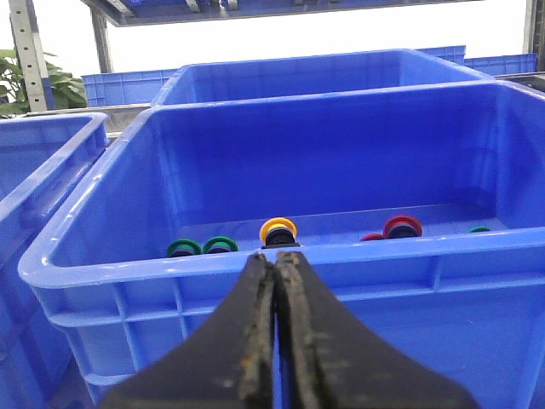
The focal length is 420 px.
viewer distance to the yellow button @ 278,231	16.5 inches
depth separation the source crate @ 204,283 to the surface at 40,227	3.8 inches
the surface at 59,231 range from camera	9.6 inches
the surface at 513,157 depth estimate	18.6 inches
larger camera distance the surface at 157,262 or the surface at 39,210	The surface at 39,210
depth of the surface at 332,79	31.5 inches
